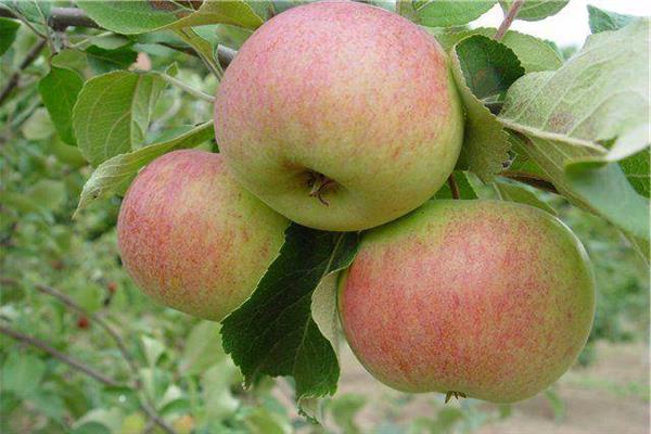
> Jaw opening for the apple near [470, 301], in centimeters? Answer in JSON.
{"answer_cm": 7.7}
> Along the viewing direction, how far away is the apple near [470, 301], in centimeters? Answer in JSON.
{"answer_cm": 34.2}
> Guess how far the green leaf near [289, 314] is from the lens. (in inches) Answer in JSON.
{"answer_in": 15.0}
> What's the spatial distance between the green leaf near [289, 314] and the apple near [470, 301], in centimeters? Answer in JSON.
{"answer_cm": 6.8}
